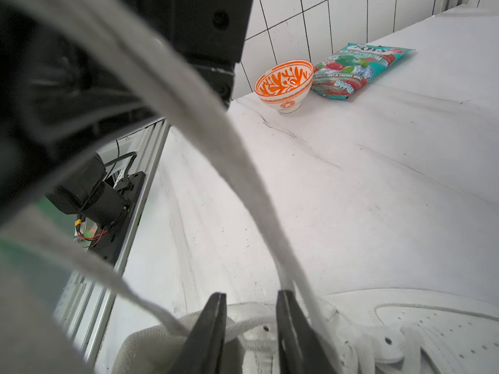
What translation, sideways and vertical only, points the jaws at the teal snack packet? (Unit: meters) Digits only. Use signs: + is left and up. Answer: [-0.176, 0.073]
